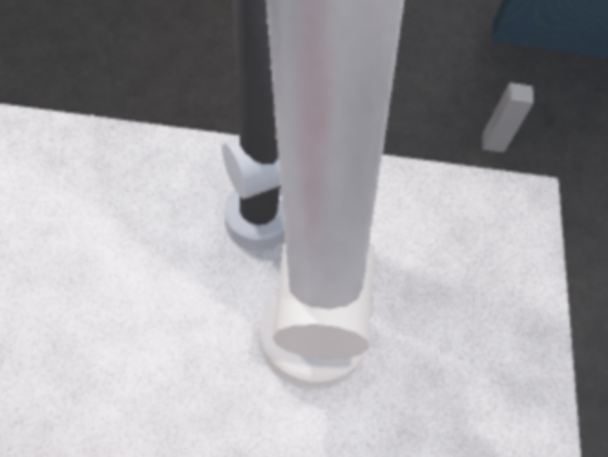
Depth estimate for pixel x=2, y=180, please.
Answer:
33.7 inches
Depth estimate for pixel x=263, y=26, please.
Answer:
23.2 inches
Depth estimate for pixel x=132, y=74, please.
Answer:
82.5 inches
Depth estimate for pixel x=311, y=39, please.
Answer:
14.3 inches
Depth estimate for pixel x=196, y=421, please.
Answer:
29.0 inches
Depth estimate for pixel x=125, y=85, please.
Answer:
81.7 inches
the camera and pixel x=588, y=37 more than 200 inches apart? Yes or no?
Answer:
no
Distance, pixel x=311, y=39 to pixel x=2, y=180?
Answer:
23.8 inches
